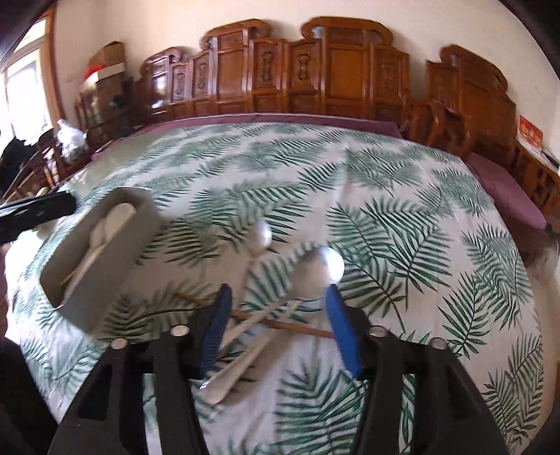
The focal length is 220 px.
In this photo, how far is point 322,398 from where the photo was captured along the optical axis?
0.423ft

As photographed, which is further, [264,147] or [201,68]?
[201,68]

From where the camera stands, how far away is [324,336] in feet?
0.547

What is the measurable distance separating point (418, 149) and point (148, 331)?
25.51 inches

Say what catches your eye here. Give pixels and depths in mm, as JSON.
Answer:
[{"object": "wooden chopstick", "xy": [297, 327], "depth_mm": 175}, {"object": "tray", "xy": [105, 252], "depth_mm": 183}]

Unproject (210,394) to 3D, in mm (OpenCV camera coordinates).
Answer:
(-55, 127, 132)

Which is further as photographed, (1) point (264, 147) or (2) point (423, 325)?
(1) point (264, 147)

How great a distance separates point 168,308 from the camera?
0.625ft

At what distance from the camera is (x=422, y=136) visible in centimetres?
60.9

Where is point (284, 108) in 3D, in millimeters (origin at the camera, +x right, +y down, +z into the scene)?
(32, -744, 1103)

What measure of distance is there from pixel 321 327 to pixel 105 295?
0.789 ft

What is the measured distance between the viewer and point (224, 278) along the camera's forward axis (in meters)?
0.215

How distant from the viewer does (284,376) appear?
0.475 feet

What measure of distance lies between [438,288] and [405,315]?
0.191ft

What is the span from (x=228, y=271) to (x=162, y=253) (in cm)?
9.8

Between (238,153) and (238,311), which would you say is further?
(238,153)

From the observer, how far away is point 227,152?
0.442 m

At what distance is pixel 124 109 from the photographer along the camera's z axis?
123.5cm
